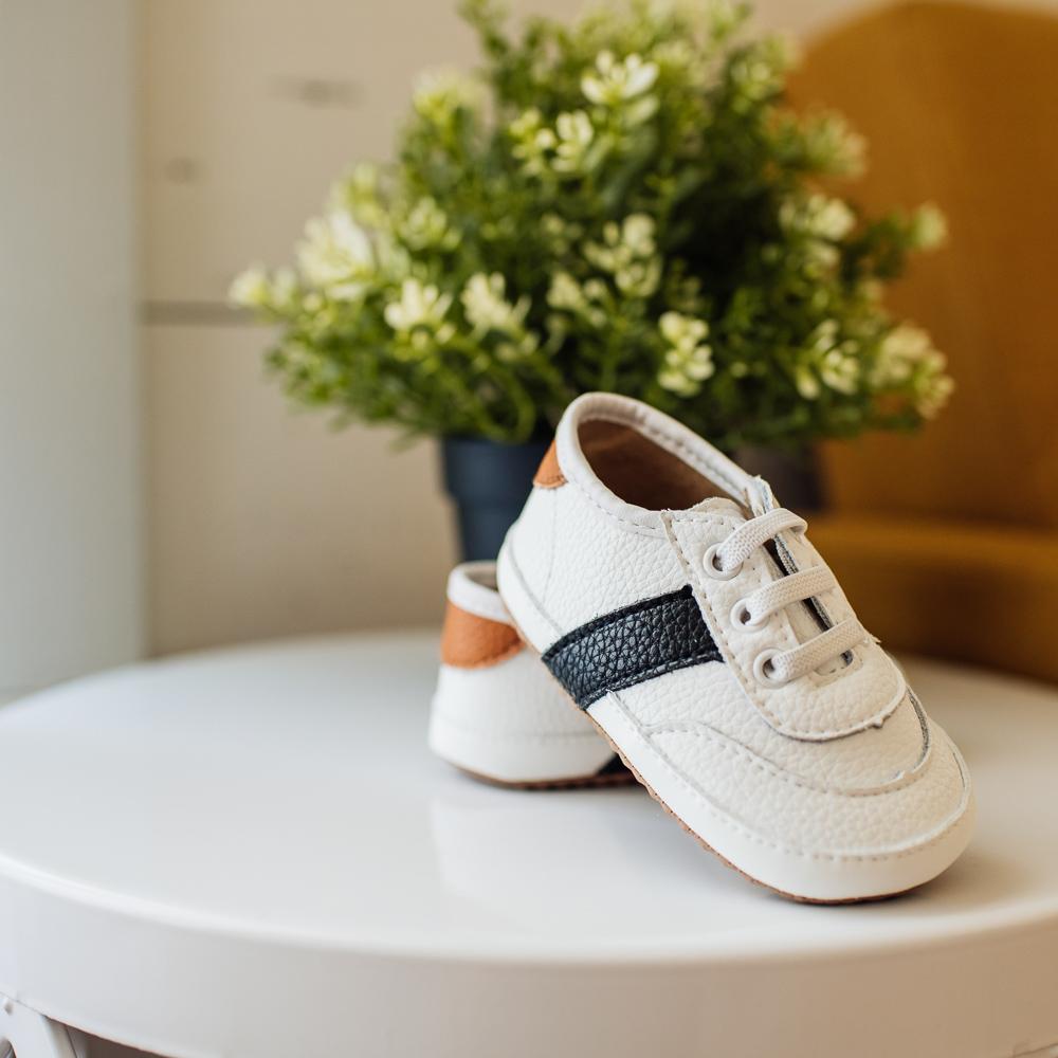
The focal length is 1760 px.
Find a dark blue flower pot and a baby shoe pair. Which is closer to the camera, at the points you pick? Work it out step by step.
Dark blue flower pot: at (488, 488), depth ≈ 49.5 cm
Baby shoe pair: at (696, 669), depth ≈ 35.3 cm
Compare the depths: 35.3 < 49.5
Closer: baby shoe pair
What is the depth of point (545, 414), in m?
0.49
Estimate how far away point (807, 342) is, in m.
0.48
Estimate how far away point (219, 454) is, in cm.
62.7
